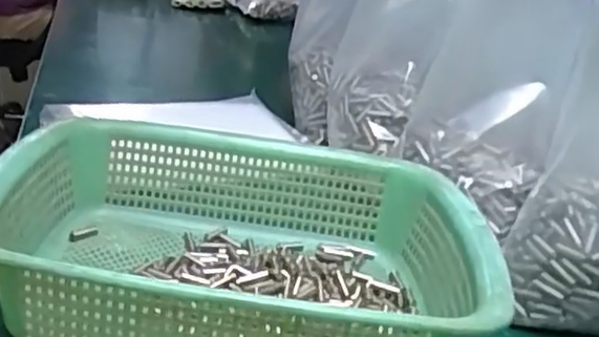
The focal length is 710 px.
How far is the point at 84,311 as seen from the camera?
1.163ft

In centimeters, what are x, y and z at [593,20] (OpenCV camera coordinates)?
(19.2, -9.8, 49.0)

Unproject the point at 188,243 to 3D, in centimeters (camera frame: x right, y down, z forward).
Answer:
(-8.3, 5.5, 52.5)

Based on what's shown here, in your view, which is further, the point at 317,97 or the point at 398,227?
the point at 317,97

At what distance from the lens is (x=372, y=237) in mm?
552

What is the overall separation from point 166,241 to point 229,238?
0.155 feet

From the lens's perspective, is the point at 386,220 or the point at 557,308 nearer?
the point at 557,308

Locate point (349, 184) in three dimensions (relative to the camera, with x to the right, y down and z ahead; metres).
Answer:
(0.037, 0.012, 0.541)

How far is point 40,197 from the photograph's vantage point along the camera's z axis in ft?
1.508

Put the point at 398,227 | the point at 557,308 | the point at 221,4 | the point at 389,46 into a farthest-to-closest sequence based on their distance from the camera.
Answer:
the point at 221,4
the point at 389,46
the point at 398,227
the point at 557,308

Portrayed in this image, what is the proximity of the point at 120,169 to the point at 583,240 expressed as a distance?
1.057 ft

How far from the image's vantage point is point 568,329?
48.9 centimetres

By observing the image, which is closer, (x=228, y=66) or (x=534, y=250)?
(x=534, y=250)

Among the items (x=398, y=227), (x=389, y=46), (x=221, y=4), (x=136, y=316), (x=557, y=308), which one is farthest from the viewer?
(x=221, y=4)

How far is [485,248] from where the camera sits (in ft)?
1.395

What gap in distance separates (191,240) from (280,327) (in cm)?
18.3

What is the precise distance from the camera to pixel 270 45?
146.4 centimetres

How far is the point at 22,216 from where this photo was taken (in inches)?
17.05

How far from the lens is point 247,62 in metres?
1.519

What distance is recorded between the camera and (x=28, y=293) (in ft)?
1.156

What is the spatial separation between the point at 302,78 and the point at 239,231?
30.4 centimetres

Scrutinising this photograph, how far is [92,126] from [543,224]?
0.323 metres

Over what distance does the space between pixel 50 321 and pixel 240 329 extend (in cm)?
9.9
